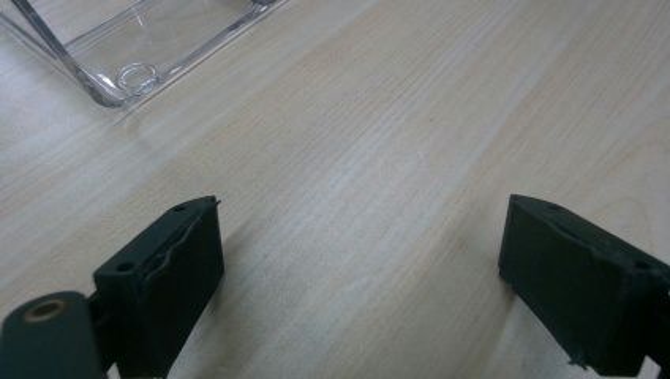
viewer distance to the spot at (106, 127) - 13.5 cm
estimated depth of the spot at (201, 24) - 16.6 cm
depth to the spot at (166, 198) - 12.0 cm
